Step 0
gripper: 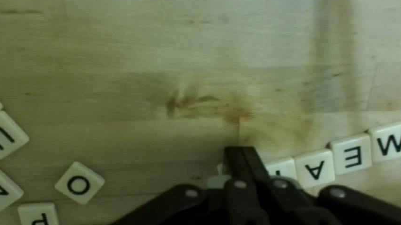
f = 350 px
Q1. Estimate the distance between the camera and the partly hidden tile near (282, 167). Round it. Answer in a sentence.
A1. The range from the camera to the partly hidden tile near (282, 167) is 7 inches.

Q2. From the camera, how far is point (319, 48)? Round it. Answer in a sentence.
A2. In camera coordinates, point (319, 48) has a depth of 6 inches.

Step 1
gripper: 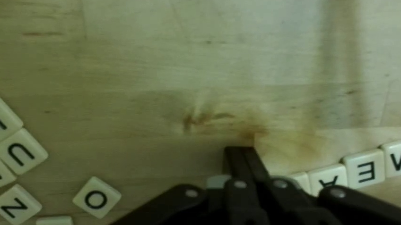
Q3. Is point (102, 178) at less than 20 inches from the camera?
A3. Yes

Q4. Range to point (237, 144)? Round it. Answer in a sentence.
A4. Looking through the camera, point (237, 144) is about 7 inches away.

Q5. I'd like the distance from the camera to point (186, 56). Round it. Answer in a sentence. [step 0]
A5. Along the camera's viewing axis, point (186, 56) is 6 inches out.

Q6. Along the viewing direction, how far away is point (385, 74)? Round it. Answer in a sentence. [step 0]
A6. Point (385, 74) appears at a camera distance of 7 inches.

